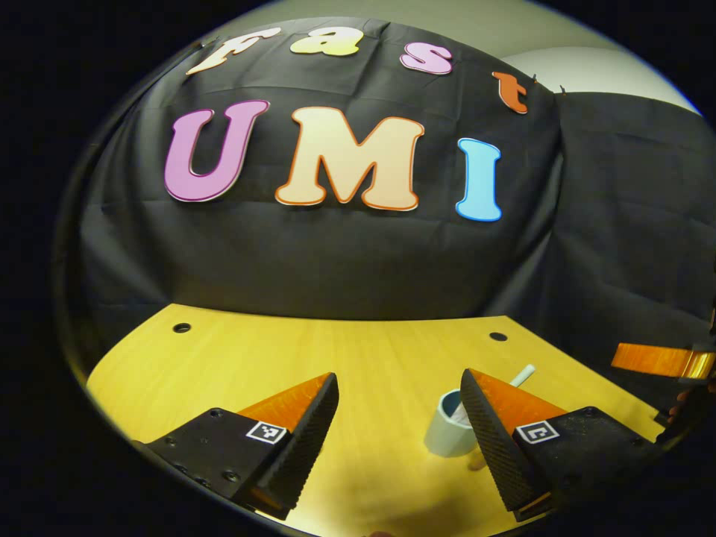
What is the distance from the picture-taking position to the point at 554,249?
634 mm

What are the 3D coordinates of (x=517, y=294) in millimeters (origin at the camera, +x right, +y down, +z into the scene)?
(539, 102, 676)

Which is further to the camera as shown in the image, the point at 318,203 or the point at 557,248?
the point at 557,248

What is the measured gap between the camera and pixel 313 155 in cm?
52.5

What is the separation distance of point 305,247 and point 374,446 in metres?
0.49

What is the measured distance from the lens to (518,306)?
2.249ft

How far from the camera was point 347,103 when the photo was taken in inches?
19.91

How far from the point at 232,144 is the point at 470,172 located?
0.66 m

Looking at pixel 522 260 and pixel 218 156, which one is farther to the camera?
pixel 522 260

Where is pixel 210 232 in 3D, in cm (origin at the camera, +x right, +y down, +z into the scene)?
(-38.5, -10.5, 52.6)

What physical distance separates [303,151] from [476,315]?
2.467 feet

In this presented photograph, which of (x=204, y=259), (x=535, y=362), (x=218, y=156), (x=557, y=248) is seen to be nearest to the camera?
(x=535, y=362)

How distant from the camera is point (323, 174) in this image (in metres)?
0.54

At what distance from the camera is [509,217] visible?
0.62 m

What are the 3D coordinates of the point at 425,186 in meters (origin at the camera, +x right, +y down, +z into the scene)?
(0.173, -0.252, 0.590)

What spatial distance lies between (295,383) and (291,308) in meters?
0.27

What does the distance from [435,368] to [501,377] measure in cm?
14.2

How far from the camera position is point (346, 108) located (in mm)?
510

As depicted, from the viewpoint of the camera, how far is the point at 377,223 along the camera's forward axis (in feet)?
1.92

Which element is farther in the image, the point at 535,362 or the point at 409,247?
the point at 409,247

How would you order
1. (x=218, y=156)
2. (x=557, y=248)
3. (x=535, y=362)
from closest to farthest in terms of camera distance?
1. (x=535, y=362)
2. (x=218, y=156)
3. (x=557, y=248)

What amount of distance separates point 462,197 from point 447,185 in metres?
0.06

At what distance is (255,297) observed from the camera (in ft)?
1.91
